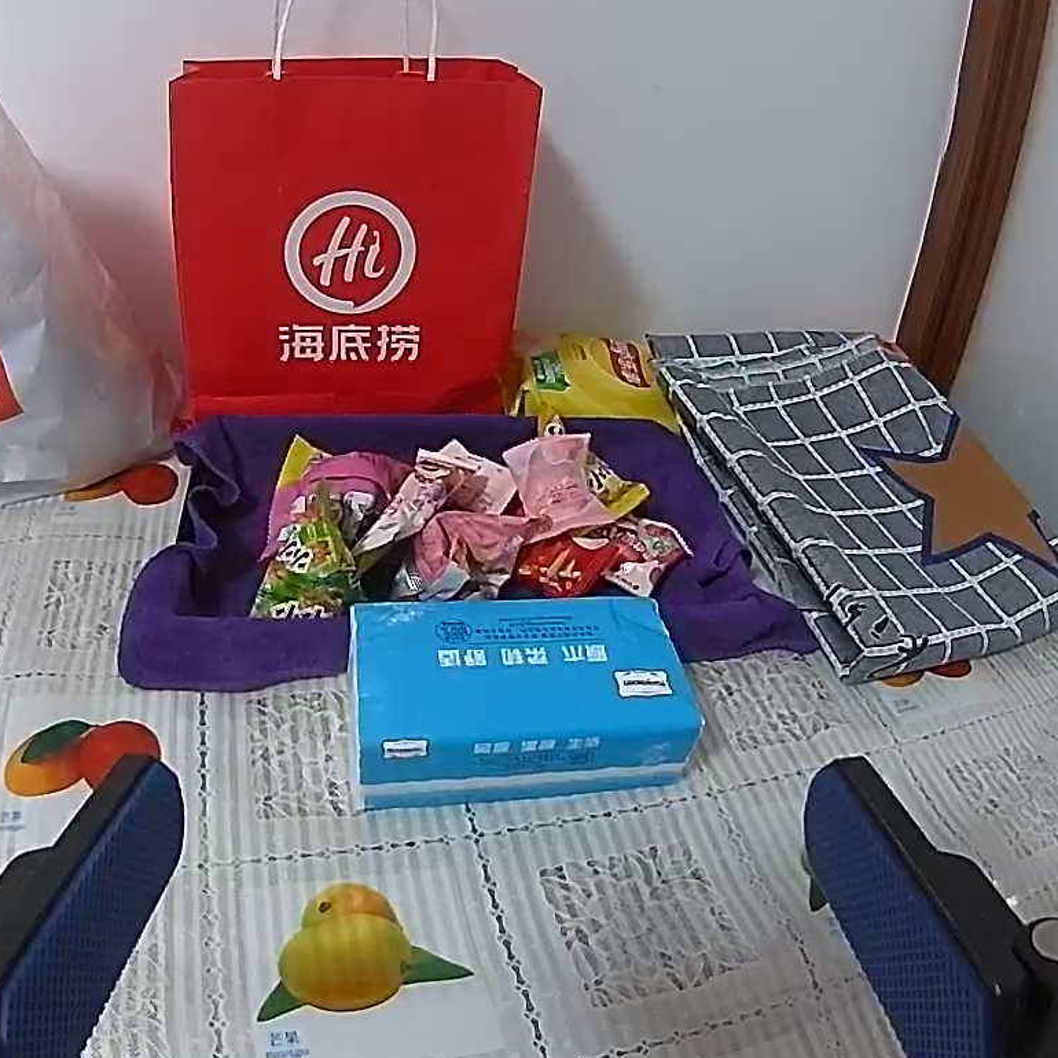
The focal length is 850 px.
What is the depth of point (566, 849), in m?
0.369
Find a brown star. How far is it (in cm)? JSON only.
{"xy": [962, 488], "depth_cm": 59.5}
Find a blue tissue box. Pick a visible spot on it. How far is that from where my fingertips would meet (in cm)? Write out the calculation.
Where the fingertips would meet: pixel (492, 754), depth ~ 13.1 cm
Blue tissue box: pixel (511, 698), depth ~ 36.4 cm
Forward = object depth - fingertip depth = 36.4 - 13.1 = 23.3 cm
Right of the fingertips ~ 0.8 cm
Down from the fingertips ~ 3.7 cm
Total distance = sqrt(forward**2 + right**2 + down**2) = sqrt(23.3**2 + 0.8**2 + 3.7**2) = 23.6 cm
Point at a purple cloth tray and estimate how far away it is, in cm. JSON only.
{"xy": [183, 636], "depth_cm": 40.6}
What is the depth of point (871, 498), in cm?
58.9
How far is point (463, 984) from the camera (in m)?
0.310
